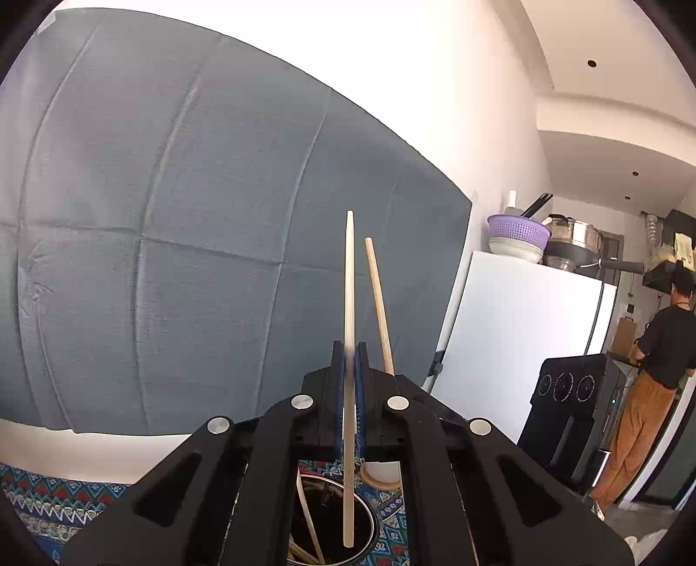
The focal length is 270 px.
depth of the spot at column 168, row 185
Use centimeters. Around 25.6 centimeters.
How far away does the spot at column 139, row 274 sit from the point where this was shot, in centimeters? Depth: 25.5 centimeters.
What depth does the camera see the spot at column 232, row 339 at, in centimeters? That's 36.1 centimeters.
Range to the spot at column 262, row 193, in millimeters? 345 millimeters or so.
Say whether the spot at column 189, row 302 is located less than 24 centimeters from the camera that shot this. No.
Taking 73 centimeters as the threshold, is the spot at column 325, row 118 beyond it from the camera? No.
